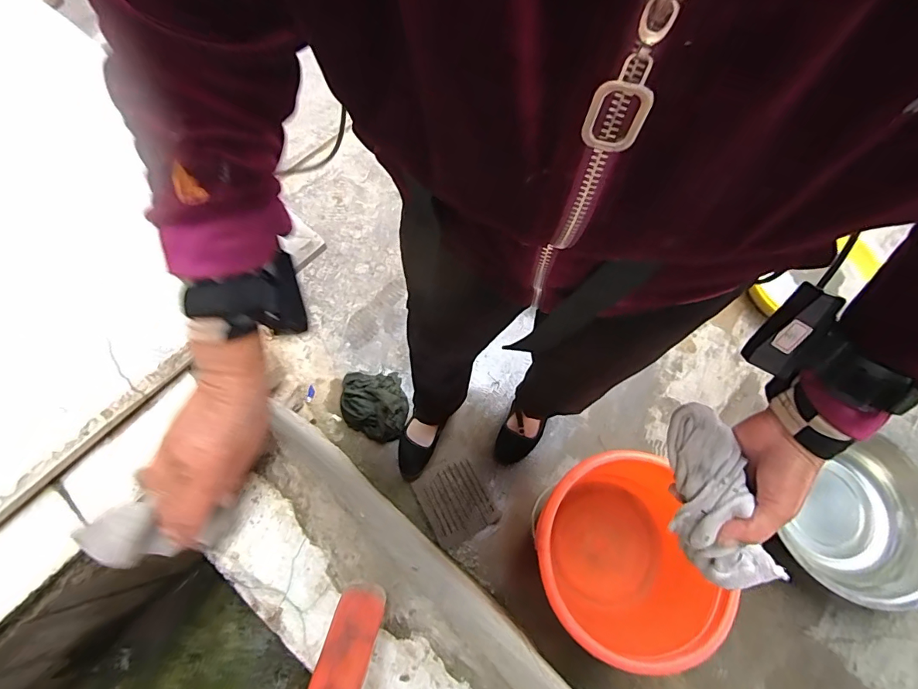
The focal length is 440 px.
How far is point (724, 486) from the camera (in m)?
0.354
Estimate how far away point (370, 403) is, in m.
1.057
